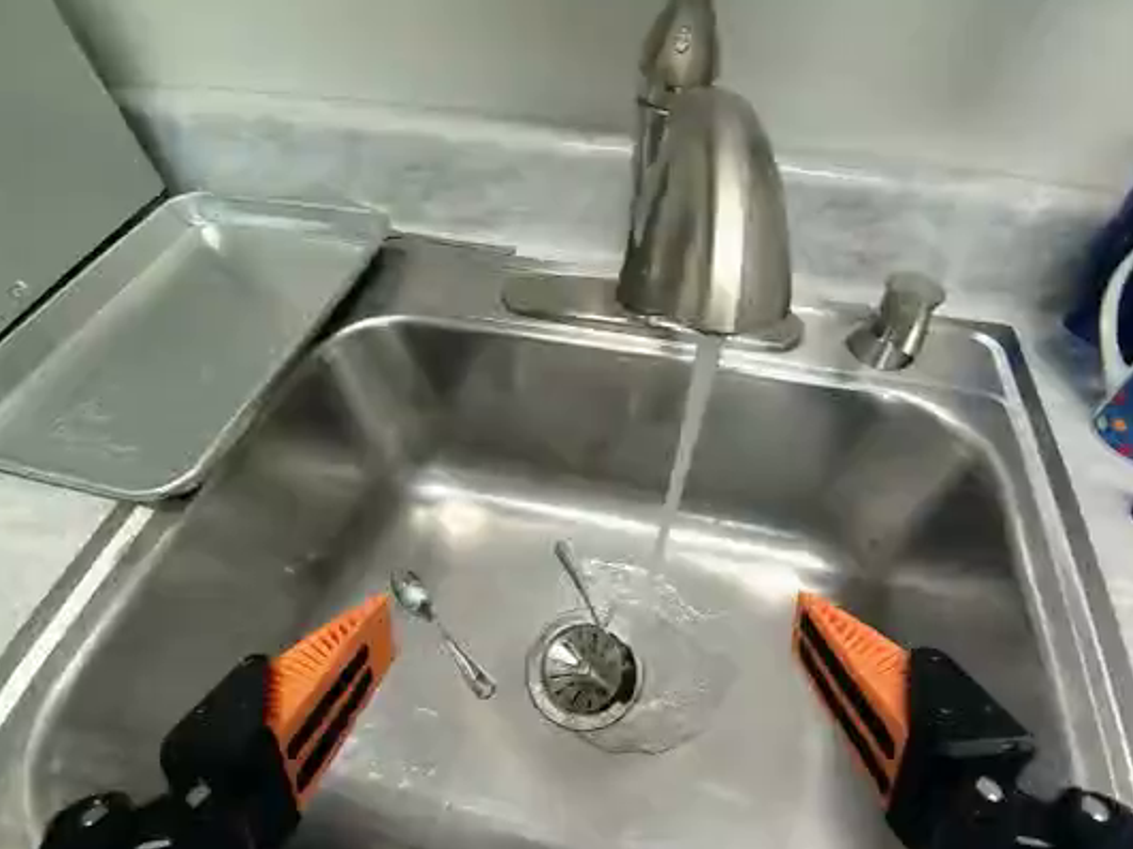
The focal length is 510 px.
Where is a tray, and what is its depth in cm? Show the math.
Location: (176, 361)
Endpoints: (31, 477), (317, 204)
Size in pixels = sqrt((317 - 31)^2 + (477 - 204)^2) = 395 px
Actual size ≈ 32.2 cm
Distance = focal length * actual size / size in pixels = 510 * 32.2 / 395 = 41.6 cm
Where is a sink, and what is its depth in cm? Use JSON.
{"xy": [272, 532], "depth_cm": 40.1}
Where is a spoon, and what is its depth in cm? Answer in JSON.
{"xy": [412, 596], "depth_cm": 51.2}
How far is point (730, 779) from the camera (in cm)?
44.1
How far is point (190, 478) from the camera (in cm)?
32.5
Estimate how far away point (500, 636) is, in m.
0.51
